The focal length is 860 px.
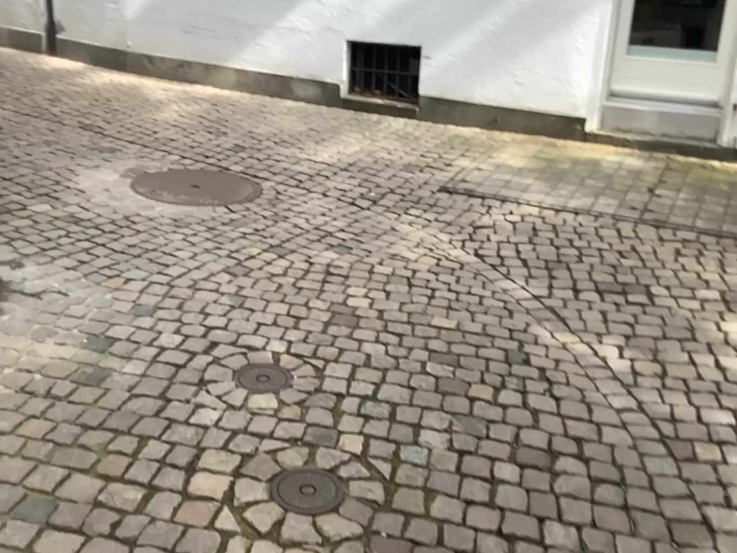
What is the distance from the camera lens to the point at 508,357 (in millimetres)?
3166

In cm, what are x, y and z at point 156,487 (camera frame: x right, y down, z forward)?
(-56, 55, 225)

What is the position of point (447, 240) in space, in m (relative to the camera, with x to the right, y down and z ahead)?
(0.40, -0.18, 4.31)

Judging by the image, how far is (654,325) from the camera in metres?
3.50

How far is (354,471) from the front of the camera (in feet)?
7.86

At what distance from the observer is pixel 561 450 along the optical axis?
2600 millimetres

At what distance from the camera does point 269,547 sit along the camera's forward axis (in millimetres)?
2077

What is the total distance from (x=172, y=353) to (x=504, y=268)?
171 cm

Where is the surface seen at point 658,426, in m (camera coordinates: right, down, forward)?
(0.92, 0.47, 2.78)

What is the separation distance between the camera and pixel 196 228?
13.7 feet

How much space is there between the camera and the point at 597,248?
4.28m

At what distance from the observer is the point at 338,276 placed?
375 cm

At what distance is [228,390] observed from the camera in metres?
2.75

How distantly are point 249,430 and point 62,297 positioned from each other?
116cm

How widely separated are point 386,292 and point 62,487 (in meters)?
1.74
